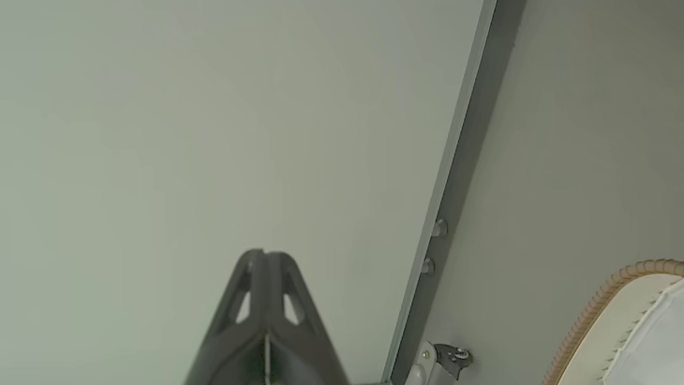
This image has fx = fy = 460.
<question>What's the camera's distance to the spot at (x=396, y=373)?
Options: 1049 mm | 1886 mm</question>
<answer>1049 mm</answer>
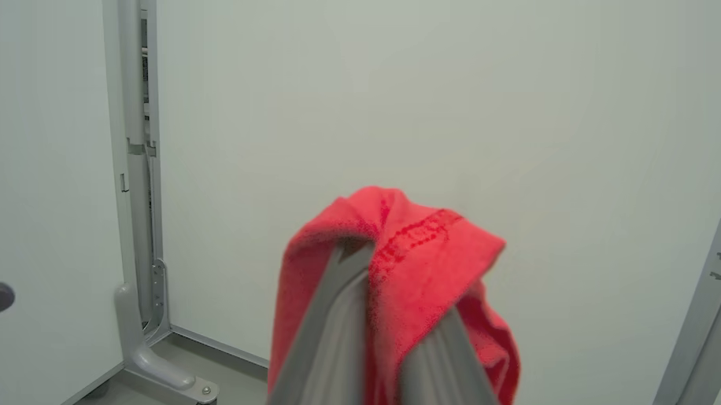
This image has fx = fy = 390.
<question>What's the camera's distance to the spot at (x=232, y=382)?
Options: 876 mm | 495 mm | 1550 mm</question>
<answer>876 mm</answer>
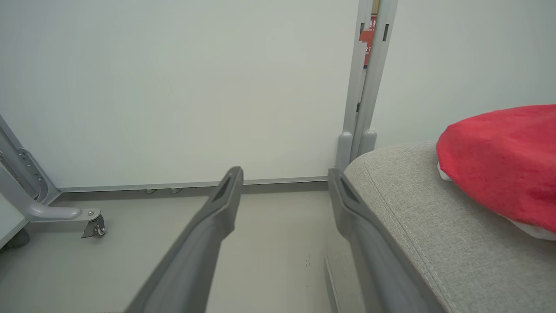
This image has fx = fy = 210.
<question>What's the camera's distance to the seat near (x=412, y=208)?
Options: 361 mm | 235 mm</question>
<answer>235 mm</answer>
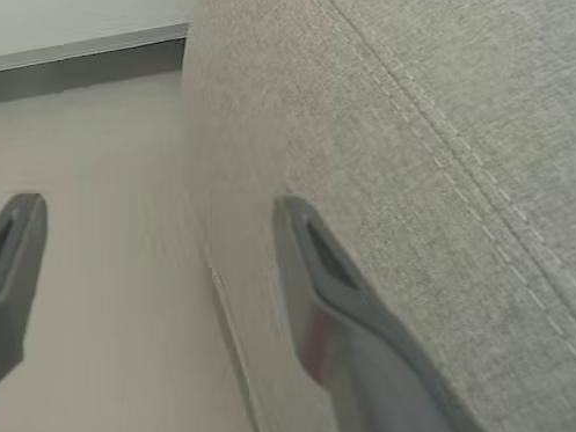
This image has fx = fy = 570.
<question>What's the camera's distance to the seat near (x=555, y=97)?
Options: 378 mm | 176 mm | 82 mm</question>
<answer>176 mm</answer>
